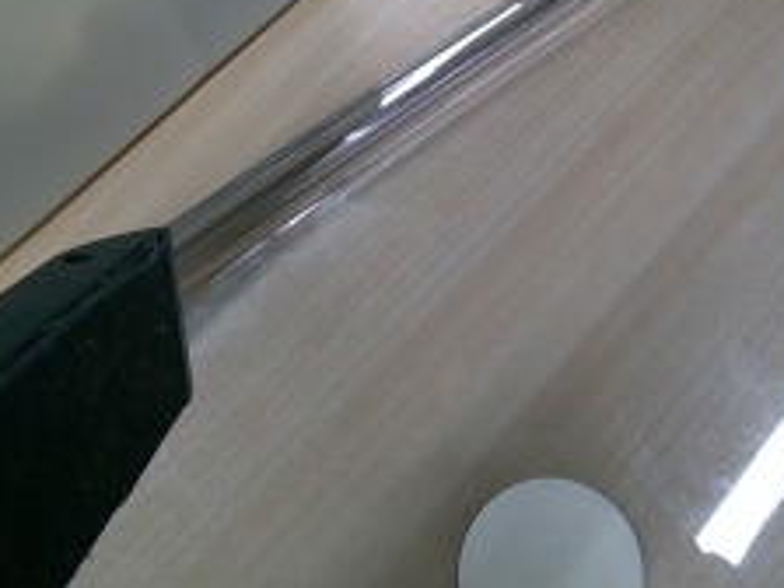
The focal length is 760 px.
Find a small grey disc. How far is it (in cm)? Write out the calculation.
Position in the image: (551, 558)
Opposite edges: (460, 577), (642, 577)
Span in pixels = 642 - 460 = 182 px
Actual span: about 3.4 cm
Distance = focal length * actual span / span in pixels = 760 * 3.4 / 182 = 14.2 cm
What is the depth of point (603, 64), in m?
0.18
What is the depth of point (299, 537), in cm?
14.4
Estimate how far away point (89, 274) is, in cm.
7.4
